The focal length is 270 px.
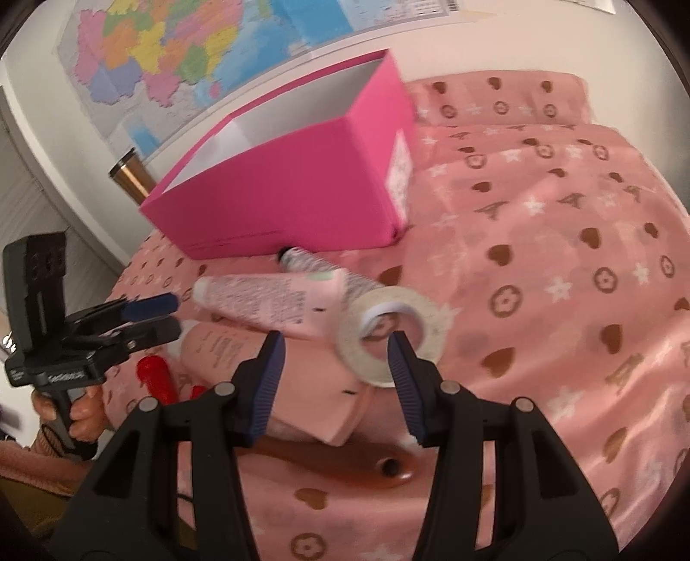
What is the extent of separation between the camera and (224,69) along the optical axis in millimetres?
332

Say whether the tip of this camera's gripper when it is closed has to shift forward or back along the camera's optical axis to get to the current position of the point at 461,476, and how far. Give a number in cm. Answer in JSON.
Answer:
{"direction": "back", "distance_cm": 8.6}

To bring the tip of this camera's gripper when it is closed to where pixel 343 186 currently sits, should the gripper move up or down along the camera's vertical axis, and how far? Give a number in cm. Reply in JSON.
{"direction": "up", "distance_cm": 8.8}

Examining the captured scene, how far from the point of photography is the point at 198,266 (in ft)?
1.01

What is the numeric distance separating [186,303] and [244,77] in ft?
1.23

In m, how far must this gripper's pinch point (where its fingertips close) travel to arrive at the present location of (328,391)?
0.03

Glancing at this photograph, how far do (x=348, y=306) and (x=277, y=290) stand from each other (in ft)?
0.17

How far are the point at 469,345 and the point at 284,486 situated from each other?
12.9cm

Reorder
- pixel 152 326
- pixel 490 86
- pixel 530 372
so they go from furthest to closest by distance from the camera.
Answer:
pixel 490 86 → pixel 152 326 → pixel 530 372

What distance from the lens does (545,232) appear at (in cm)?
14.1

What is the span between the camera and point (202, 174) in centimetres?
17.7

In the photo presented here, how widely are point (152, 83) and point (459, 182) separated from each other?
61.6 cm

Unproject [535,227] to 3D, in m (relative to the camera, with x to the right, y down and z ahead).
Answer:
(0.142, -0.031, 0.146)

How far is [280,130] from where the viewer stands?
0.39m

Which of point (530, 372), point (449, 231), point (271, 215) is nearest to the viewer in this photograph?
point (530, 372)

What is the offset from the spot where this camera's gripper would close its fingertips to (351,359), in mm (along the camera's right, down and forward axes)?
(8, 10, 6)

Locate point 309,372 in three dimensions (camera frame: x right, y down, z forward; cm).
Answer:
(-1.4, 5.7, 14.2)

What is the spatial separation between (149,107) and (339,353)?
25.91 inches

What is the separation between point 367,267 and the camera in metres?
0.19

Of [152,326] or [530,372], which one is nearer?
[530,372]

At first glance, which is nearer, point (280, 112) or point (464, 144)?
point (464, 144)

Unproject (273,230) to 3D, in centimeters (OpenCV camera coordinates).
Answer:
(-5.1, -3.4, 21.5)

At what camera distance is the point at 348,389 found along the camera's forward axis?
0.13m

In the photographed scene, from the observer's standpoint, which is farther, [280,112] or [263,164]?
[280,112]

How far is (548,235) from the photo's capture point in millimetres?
138

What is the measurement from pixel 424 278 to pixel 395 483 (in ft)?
0.40

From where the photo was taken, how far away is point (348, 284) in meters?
0.17
